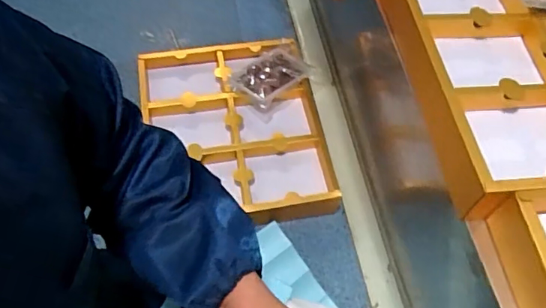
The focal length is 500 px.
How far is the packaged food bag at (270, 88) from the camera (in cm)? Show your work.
Opposite edges: (299, 57), (252, 107)
Actual size ≈ 16.1 cm
Size in the image = √((299 − 252)² + (107 − 57)²) = 69 px
Depth = focal length × actual size ÷ size in the image = 500 × 16.1 ÷ 69 = 116.7 cm
